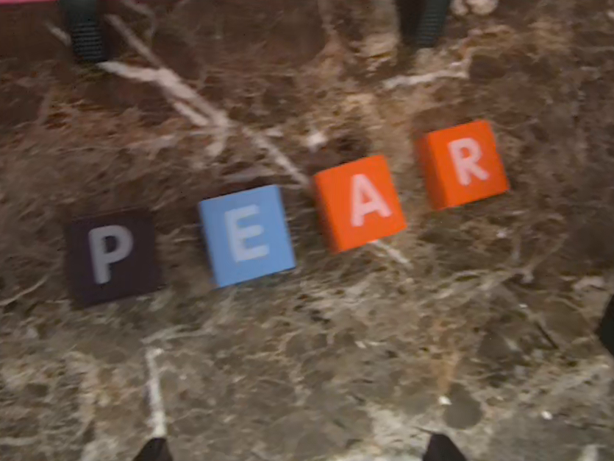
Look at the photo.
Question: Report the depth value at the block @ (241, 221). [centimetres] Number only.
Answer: 18.3

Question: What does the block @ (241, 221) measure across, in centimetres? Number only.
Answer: 3.0

